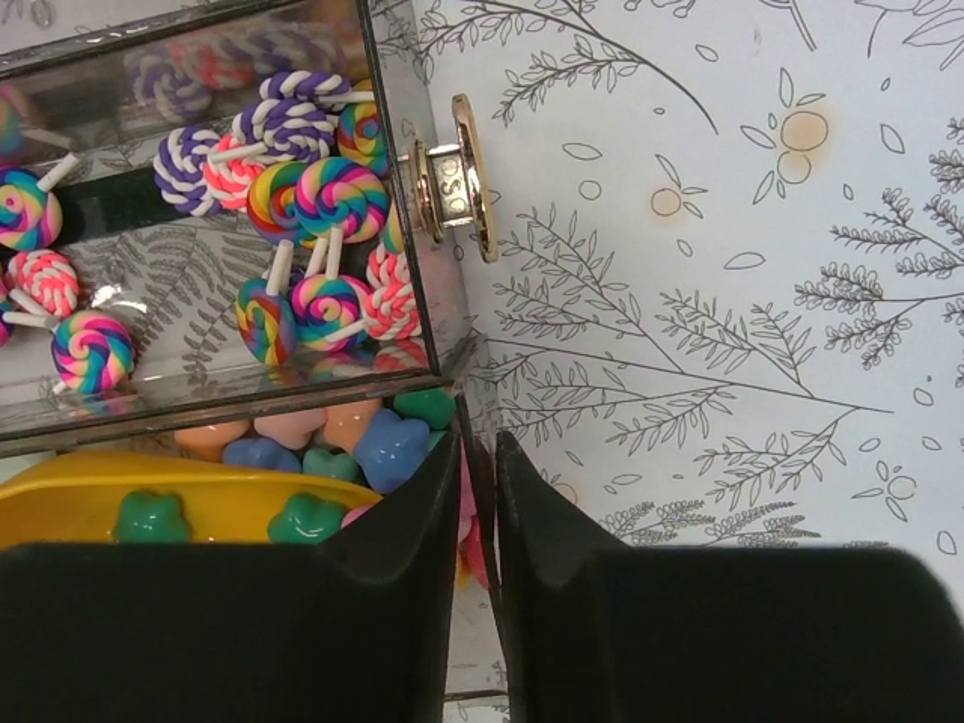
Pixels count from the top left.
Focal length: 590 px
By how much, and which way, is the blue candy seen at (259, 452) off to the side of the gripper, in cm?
About 6.2 cm to the left, I think.
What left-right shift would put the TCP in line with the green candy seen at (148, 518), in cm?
9.9 cm to the left, more or less.
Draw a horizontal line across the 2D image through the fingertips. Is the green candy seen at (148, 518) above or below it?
The green candy seen at (148, 518) appears below the fingertips in the 2D image.
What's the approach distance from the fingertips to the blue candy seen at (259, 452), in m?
About 0.008 m along the axis.
